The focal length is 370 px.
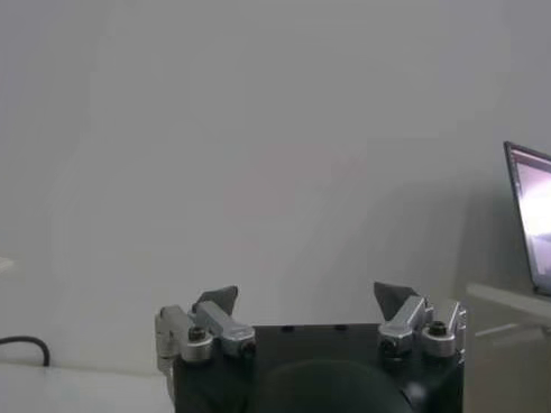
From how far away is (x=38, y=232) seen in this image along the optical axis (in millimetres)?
521

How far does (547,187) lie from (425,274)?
25.7cm

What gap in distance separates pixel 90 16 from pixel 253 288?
46.4 cm

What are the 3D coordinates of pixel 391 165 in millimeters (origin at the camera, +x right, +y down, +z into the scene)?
(209, -74, 658)

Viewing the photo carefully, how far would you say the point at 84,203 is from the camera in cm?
53.8

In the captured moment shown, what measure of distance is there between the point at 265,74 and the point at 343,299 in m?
0.396

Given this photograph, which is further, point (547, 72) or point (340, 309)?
point (547, 72)

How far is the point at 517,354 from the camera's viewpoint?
501 millimetres

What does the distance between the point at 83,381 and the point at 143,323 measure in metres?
0.099

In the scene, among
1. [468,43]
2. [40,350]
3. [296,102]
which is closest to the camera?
[40,350]

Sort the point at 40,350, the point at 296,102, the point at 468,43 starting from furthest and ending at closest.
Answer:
the point at 468,43 > the point at 296,102 > the point at 40,350

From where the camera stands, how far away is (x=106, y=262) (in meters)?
0.539

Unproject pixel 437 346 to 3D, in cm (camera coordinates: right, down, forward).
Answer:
(6.3, 5.5, 14.0)

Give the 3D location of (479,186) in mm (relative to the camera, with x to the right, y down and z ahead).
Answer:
(407, -39, 711)

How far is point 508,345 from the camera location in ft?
1.655

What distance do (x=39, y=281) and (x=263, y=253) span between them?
31.3 centimetres

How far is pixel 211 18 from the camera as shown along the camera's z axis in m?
0.577

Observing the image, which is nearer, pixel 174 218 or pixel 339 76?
pixel 174 218

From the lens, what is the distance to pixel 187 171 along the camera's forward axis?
571mm

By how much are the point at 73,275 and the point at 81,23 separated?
0.356m

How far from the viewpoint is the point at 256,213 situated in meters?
0.596

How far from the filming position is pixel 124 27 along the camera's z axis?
0.551 m

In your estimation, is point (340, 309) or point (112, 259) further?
point (340, 309)
